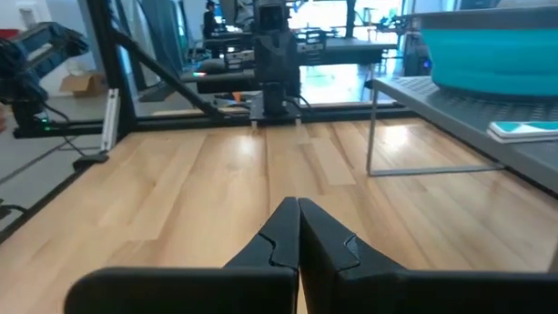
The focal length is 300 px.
Tell me the distance from the viewpoint to pixel (233,187). Report lengths in millimetres.
=> 455 mm
Do you think pixel (148,206) or pixel (75,143) is closer to the camera?
=> pixel (148,206)
i need the depth for pixel (418,188)
Report lengths in millimetres.
=> 435 mm
What's the distance from my viewpoint to pixel (501,159)? Report lengths in millimetres.
=> 195 mm
Tell me how far into the scene pixel (525,133) sits, measured from the camera. Report lengths in millimetres.
=> 187 mm
Depth reading at pixel (26,126)? Report lengths in millimetres.
=> 686 mm
